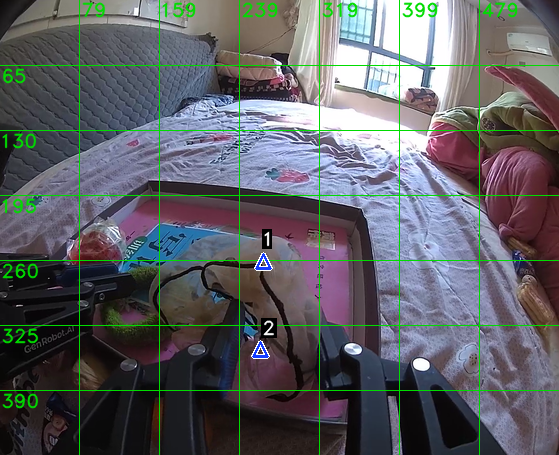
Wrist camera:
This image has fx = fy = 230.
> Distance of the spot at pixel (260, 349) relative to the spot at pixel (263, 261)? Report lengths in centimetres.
4.0
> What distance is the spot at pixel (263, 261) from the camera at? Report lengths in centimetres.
10.3
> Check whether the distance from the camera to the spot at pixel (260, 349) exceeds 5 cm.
yep
